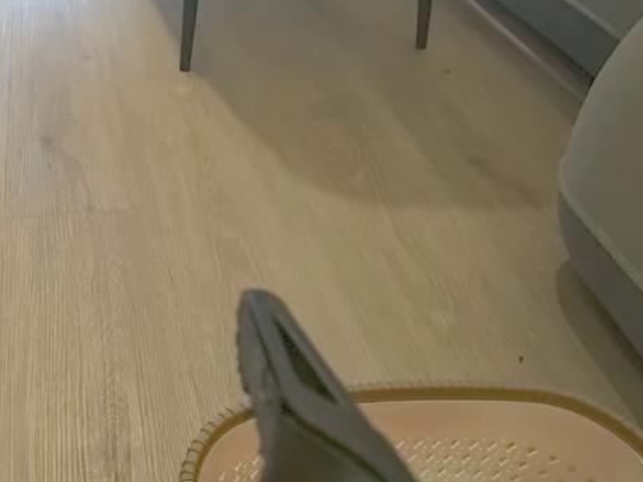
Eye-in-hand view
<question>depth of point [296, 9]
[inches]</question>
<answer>48.6 inches</answer>
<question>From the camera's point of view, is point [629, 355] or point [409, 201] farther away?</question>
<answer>Point [409, 201]</answer>
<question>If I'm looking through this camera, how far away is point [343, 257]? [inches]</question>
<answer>31.0 inches</answer>
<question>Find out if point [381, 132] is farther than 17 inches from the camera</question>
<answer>Yep</answer>
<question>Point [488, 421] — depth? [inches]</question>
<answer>19.9 inches</answer>
